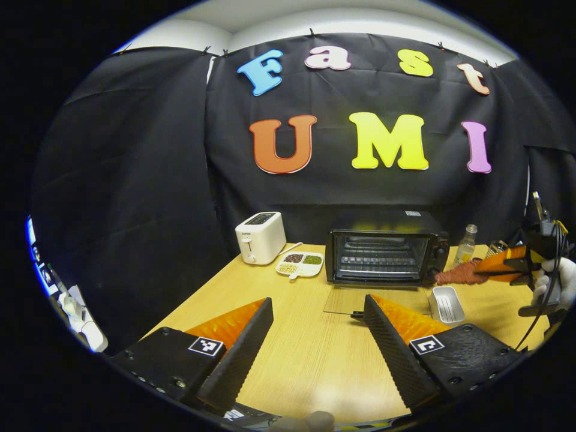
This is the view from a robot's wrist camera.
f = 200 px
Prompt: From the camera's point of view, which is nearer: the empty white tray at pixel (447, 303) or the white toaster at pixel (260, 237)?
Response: The empty white tray

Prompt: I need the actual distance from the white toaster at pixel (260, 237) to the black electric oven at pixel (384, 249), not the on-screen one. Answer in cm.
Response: 40.9 centimetres

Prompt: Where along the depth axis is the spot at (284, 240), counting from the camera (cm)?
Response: 77.6 centimetres

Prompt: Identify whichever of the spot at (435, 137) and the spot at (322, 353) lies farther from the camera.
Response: The spot at (435, 137)

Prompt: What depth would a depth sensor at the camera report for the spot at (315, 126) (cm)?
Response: 70.9 centimetres

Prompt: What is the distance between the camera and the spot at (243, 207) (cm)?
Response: 86.6 centimetres

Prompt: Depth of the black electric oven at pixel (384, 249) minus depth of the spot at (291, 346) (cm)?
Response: 25.5 centimetres

